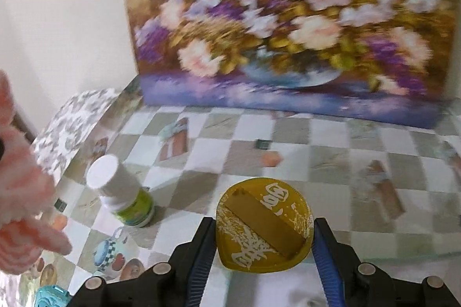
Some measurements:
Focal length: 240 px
From the viewpoint of someone standing in front of the camera but facing away from the lens, on which side, right or left, does the yellow lid at pixel (x=244, y=252) sit relative to the bottle at pixel (x=125, y=199)? Answer in JSON.
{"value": "right"}

If the two were slid sideways, each keeping its distance from the camera, until they overlapped in the picture, which of the yellow lid at pixel (x=244, y=252) or the bottle at pixel (x=125, y=199) would be partly hidden? Answer in JSON.
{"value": "the bottle"}

In a left-right flipped copy of this picture, which side would the bottle at pixel (x=125, y=199) be on relative to the yellow lid at pixel (x=244, y=252), left or right? Answer in JSON.
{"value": "right"}

Pulled directly away from the camera, would the bottle at pixel (x=125, y=199) lead the way ahead of the yellow lid at pixel (x=244, y=252)? Answer in JSON.
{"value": "yes"}

